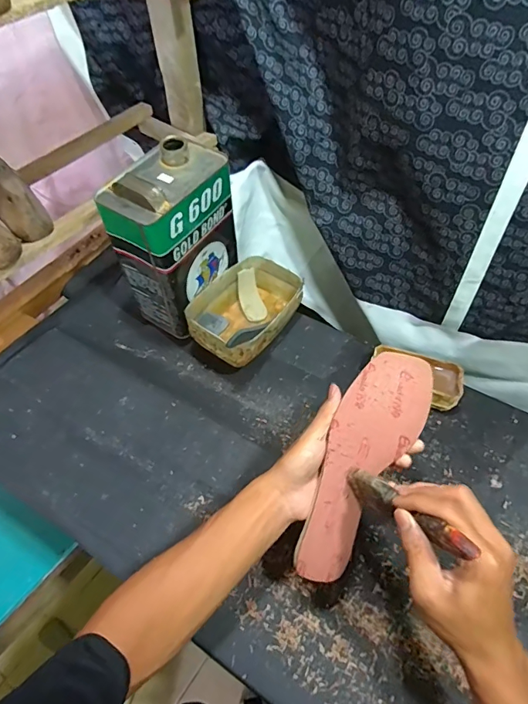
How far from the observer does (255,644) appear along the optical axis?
0.455 m

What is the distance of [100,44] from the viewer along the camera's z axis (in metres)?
0.852

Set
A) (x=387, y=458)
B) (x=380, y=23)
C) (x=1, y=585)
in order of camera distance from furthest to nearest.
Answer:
1. (x=1, y=585)
2. (x=380, y=23)
3. (x=387, y=458)

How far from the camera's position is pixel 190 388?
2.234 ft

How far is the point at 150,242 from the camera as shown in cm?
54.5

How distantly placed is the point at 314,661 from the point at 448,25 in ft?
2.280

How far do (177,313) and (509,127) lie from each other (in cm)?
49.1

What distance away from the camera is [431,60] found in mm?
511

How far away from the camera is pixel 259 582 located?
1.604 feet

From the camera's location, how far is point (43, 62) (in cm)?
92.1

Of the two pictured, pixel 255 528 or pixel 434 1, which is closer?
pixel 255 528

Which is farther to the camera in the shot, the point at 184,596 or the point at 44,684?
the point at 184,596

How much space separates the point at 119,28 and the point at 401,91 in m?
0.595

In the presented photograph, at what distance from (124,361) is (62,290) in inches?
8.02

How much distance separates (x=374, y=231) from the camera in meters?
0.725

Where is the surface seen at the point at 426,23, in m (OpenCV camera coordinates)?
(0.183, -0.371, 0.491)

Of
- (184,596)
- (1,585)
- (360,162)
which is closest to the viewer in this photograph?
(184,596)

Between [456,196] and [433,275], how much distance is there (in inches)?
5.69

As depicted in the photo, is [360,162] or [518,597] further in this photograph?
[360,162]

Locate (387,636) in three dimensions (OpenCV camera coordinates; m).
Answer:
(0.130, 0.300, 0.459)

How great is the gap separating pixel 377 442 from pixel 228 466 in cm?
22.0

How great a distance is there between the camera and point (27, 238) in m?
0.581

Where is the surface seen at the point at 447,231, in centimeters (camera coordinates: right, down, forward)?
(26.8, -17.6, 63.7)
